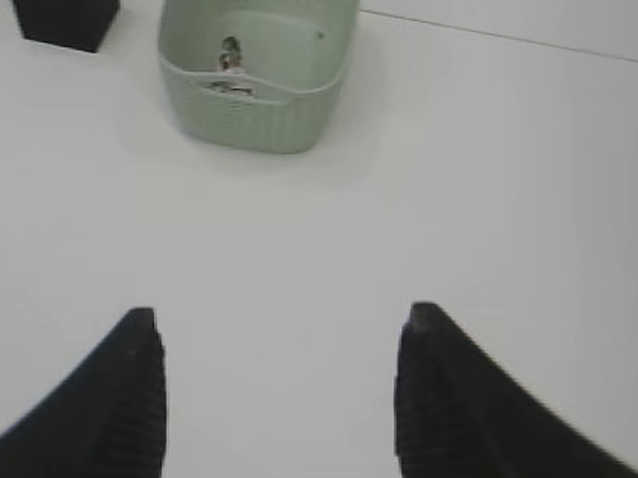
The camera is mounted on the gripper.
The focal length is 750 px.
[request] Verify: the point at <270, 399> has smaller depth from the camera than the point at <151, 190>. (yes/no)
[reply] yes
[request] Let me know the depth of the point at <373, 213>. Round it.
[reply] 24 inches
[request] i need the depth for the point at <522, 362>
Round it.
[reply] 22 inches
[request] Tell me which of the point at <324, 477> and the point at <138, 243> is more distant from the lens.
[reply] the point at <138, 243>
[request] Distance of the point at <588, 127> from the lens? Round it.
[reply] 27 inches
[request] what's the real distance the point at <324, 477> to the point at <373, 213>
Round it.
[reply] 8 inches
